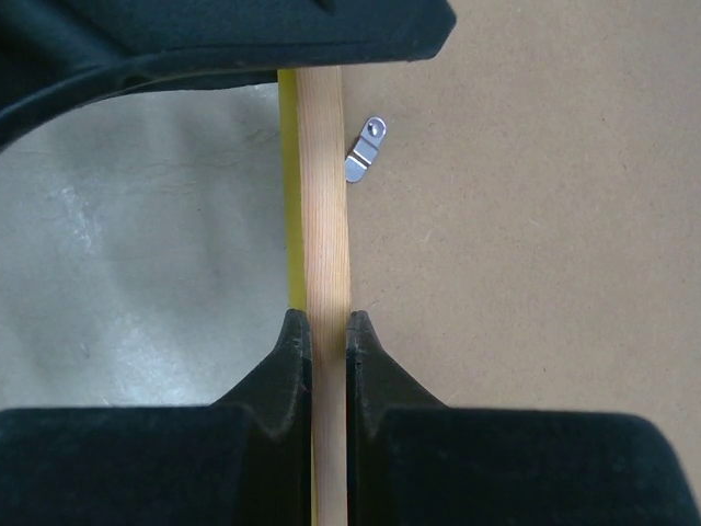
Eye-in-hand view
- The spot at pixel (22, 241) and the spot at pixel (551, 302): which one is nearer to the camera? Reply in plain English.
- Between the spot at pixel (22, 241) and the spot at pixel (551, 302), the one more in the foreground is the spot at pixel (22, 241).
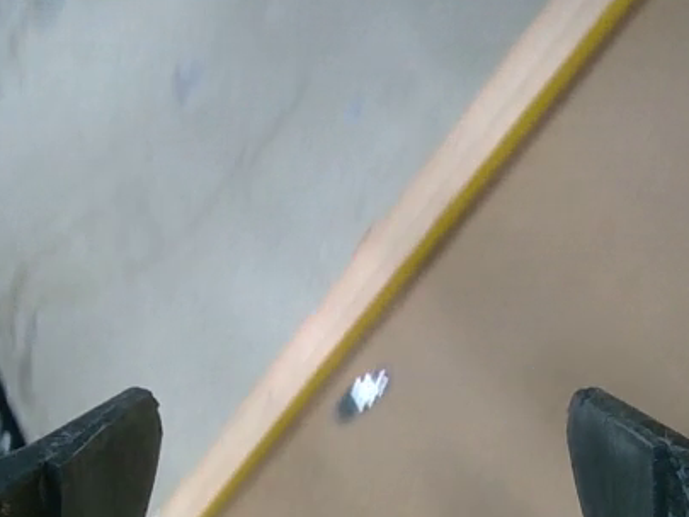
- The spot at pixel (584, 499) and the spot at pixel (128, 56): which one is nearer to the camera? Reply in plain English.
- Between the spot at pixel (584, 499) and the spot at pixel (128, 56), the one more in the foreground is the spot at pixel (584, 499).
